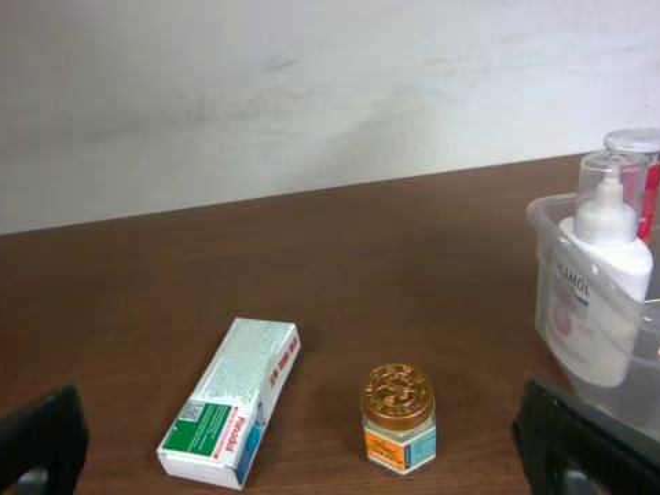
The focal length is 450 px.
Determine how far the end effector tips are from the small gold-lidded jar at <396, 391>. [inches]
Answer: about 6.3 in
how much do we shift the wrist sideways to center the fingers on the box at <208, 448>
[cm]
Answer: left: 5.5 cm
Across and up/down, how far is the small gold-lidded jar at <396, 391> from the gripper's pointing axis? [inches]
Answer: right: 1.9 in, down: 4.0 in
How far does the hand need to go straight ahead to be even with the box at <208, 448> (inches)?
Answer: about 4.1 in
